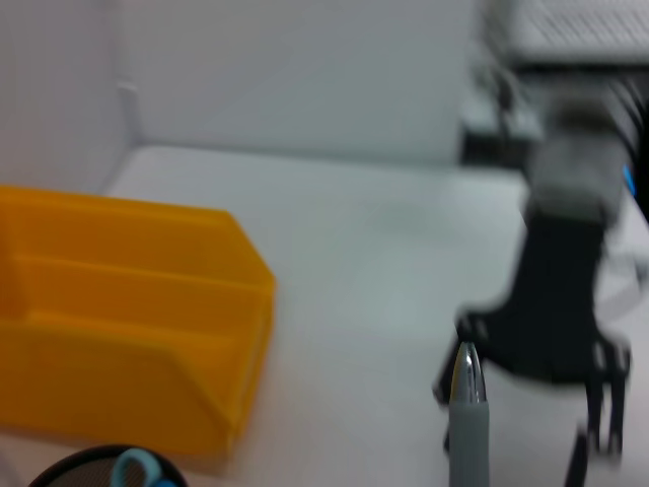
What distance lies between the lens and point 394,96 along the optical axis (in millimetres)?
720

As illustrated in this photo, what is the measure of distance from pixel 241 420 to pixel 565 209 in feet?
0.836

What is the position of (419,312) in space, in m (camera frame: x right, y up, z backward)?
(0.091, -0.060, -0.550)

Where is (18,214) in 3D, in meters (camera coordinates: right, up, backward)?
(-0.223, 0.023, -0.466)

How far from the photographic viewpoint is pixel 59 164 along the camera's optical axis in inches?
23.25

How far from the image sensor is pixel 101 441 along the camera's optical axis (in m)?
0.432

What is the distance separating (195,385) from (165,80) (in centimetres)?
47.0

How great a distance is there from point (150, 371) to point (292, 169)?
0.400 m

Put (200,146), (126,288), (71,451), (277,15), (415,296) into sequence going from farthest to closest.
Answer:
(200,146), (277,15), (415,296), (126,288), (71,451)

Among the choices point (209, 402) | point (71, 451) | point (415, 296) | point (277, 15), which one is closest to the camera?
point (209, 402)

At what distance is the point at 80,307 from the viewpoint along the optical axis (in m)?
0.511

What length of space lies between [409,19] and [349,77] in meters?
0.090

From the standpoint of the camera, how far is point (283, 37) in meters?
0.687

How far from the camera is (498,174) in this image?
73.9 cm

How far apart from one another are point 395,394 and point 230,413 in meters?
0.148

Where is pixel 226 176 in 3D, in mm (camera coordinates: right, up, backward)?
(-104, 80, -708)

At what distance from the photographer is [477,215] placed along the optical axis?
668 millimetres

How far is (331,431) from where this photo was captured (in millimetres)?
450

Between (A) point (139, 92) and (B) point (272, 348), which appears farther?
(A) point (139, 92)

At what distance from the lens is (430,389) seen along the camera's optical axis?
1.593ft

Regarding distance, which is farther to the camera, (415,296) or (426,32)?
(426,32)

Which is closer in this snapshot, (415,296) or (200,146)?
(415,296)

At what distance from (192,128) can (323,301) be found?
0.330m
